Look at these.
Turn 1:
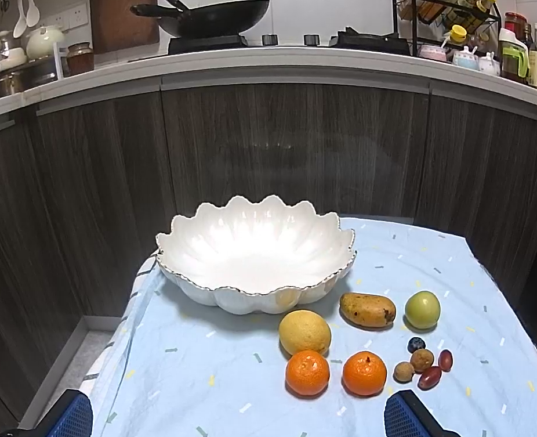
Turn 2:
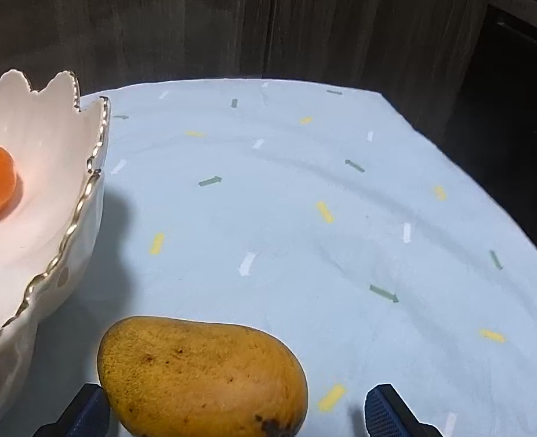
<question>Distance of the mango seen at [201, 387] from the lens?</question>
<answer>About 3.6in</answer>
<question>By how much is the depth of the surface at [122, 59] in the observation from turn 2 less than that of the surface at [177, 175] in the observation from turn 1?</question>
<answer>16.3in</answer>
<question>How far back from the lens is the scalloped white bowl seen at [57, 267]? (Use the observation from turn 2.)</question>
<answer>About 3.4in</answer>
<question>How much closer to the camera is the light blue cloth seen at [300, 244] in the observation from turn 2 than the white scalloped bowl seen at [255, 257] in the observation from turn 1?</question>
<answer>15.2in</answer>
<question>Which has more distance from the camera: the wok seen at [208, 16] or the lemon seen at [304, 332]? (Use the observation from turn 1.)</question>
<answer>The wok</answer>
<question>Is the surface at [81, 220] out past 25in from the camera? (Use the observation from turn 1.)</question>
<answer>Yes</answer>
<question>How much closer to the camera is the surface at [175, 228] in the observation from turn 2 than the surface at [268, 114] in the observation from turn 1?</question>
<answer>22.4in</answer>
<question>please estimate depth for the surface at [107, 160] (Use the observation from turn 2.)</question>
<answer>About 8.8in</answer>
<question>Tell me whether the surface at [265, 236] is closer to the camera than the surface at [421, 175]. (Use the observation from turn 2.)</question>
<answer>Yes</answer>
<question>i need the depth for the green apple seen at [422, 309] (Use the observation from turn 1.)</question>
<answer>About 15.8in</answer>
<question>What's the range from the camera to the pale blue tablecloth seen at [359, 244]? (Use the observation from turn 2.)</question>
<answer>About 7.3in</answer>
